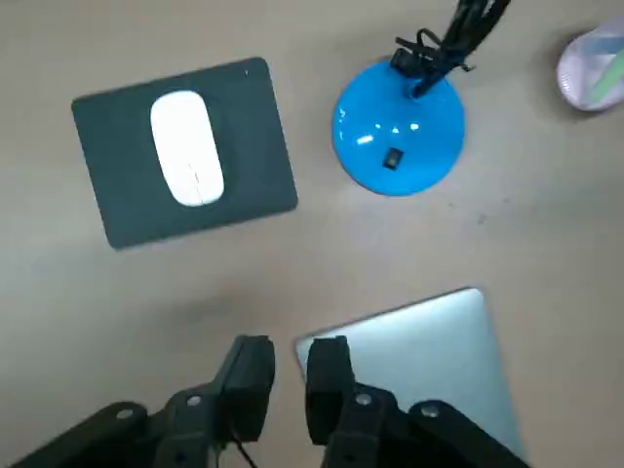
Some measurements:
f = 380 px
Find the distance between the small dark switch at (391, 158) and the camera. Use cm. Roughly 36.4 centimetres from the viewpoint.
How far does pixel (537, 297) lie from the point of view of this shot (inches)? Around 16.4 inches.
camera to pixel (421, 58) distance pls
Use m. Depth: 0.315 metres.
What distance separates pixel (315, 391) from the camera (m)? Depth: 0.107 metres.
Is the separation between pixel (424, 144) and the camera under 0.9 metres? yes
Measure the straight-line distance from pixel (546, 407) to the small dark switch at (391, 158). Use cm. approx 33.8 centimetres
